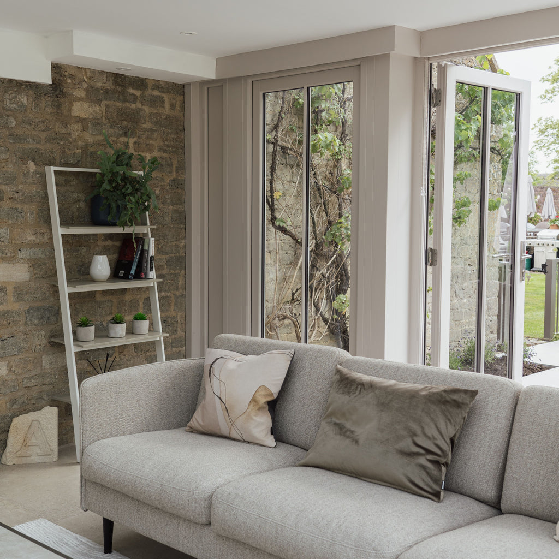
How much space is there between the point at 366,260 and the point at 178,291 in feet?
5.11

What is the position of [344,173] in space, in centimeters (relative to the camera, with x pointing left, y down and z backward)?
(-39, -63, -407)

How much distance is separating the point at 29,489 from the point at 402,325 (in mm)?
2207

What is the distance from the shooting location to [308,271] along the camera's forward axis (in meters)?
4.30

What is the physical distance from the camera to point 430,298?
13.1ft

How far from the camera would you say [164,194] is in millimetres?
4719

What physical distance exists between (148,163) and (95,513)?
2.14m

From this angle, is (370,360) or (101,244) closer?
(370,360)

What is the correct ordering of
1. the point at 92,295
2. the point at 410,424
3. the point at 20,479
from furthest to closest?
1. the point at 92,295
2. the point at 20,479
3. the point at 410,424

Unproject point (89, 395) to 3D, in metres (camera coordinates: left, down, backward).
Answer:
(0.78, 0.48, -2.81)

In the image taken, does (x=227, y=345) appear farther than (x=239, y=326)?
No

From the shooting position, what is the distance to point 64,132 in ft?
13.6

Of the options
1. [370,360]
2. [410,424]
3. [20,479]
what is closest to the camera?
[410,424]

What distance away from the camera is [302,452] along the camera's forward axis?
2.73 meters

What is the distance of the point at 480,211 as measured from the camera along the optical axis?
3.93m

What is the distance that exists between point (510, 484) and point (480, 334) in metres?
1.88

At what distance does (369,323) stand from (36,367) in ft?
6.57

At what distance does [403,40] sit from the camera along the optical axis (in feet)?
12.1

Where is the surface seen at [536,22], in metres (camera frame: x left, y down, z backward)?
(-1.27, -1.27, -3.36)

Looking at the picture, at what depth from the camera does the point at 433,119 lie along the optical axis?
3.93 metres

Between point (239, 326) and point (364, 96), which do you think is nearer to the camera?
point (364, 96)

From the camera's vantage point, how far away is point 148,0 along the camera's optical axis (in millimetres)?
3191

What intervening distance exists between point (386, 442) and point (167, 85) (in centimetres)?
322
